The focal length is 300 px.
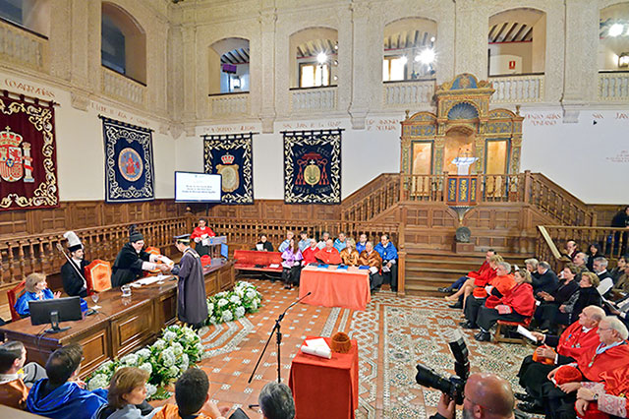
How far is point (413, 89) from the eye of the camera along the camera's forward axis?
31.6ft

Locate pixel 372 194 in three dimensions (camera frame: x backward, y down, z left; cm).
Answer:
(-915, -47, -179)

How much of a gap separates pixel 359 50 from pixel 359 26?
773mm

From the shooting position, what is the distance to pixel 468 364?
187 cm

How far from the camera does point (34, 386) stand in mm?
2156

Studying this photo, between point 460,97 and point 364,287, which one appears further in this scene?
point 460,97

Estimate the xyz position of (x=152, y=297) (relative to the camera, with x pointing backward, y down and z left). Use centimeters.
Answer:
(-429, 126, 232)

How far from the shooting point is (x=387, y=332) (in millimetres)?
5004

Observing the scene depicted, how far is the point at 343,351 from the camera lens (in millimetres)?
2953

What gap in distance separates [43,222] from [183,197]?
336 centimetres

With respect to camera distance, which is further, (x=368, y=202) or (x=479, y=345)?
(x=368, y=202)

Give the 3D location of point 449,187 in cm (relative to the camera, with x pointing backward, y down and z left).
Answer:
(-838, -62, -378)

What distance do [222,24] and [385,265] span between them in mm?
9972

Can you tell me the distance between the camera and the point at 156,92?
33.1 ft

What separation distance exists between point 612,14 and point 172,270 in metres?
13.9

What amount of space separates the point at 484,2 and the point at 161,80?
1060 cm

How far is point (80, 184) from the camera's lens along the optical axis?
25.1 ft

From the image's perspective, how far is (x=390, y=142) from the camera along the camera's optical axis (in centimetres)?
992

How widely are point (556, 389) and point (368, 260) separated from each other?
449 cm

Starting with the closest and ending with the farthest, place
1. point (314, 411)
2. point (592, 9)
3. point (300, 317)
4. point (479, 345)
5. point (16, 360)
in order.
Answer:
point (16, 360)
point (314, 411)
point (479, 345)
point (300, 317)
point (592, 9)

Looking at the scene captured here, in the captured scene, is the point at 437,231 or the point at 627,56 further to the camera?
the point at 627,56

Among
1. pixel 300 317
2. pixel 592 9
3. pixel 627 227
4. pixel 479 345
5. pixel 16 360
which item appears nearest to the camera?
pixel 16 360

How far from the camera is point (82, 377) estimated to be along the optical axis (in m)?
3.25
